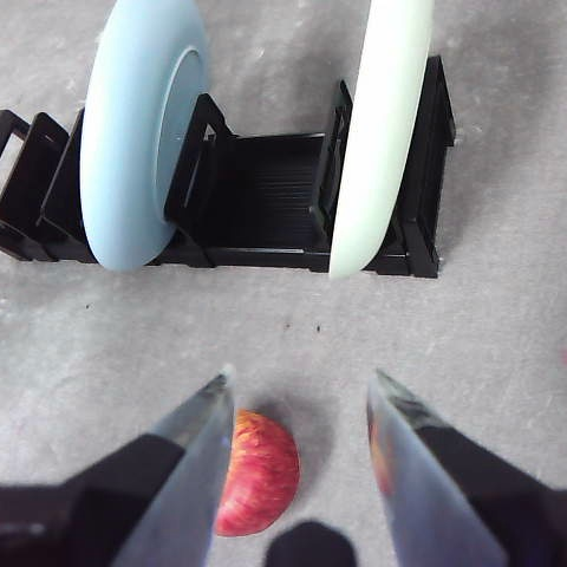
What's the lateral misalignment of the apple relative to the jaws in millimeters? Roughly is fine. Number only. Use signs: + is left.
22
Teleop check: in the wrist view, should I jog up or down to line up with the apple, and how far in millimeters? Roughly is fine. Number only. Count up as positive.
-130
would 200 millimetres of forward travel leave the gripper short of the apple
No.
